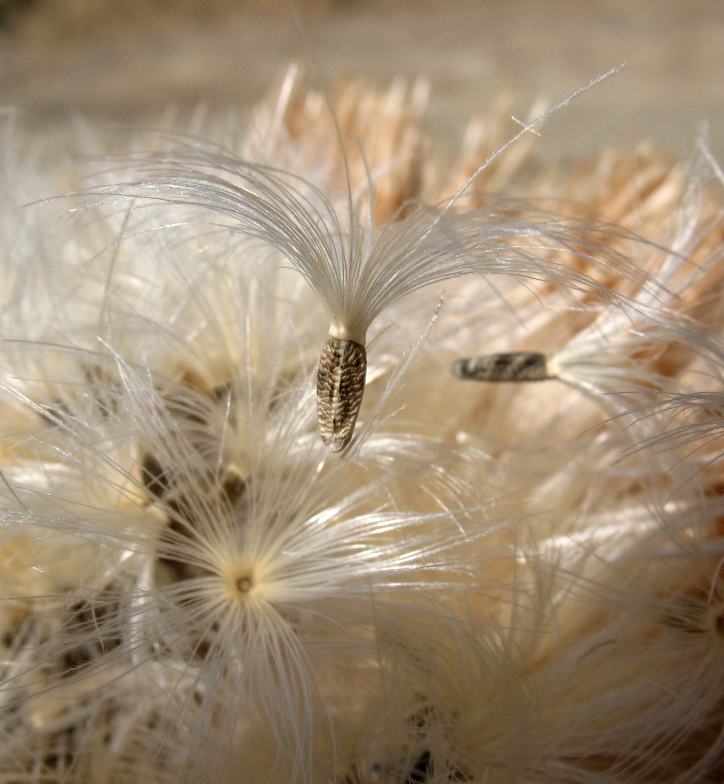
what is distance of the point at 502,338 to the camera
I need it in millimeters.
=> 60
Distance of the brown seed at pixel 339,390 relative to the seed with pappus at pixel 372,250? I need it in millimeters.
=> 6
How far from the camera would you say the brown seed at pixel 339,390 is? I need it in millimeters.
=> 45
I'd like the distance from the camera to the seed with pappus at pixel 372,250. I need it in millimeters.
=> 47
Depth to the point at 203,508, please. I need it in millimeters.
=> 50
